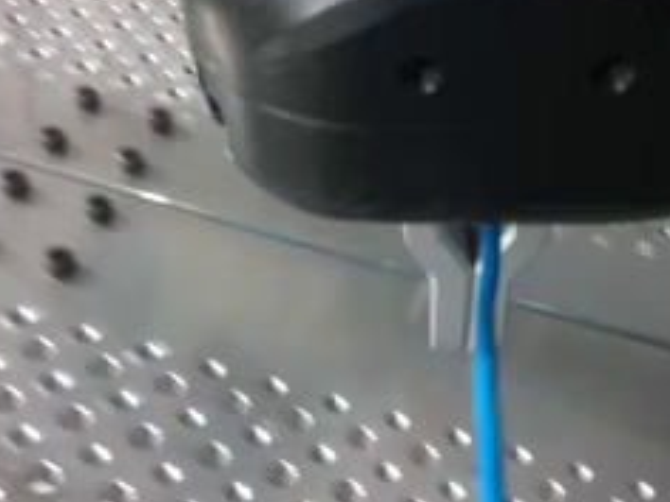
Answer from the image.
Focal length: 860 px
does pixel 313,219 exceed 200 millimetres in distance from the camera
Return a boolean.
true

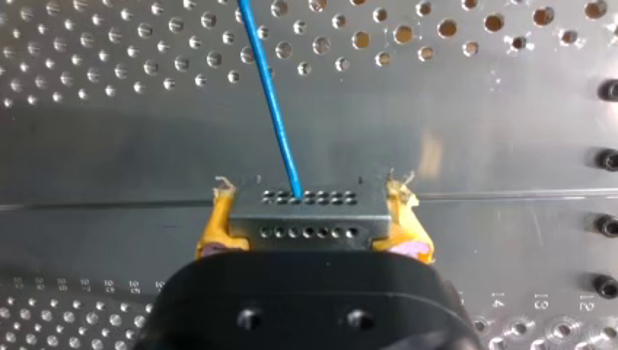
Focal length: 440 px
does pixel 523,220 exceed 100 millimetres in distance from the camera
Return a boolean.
true

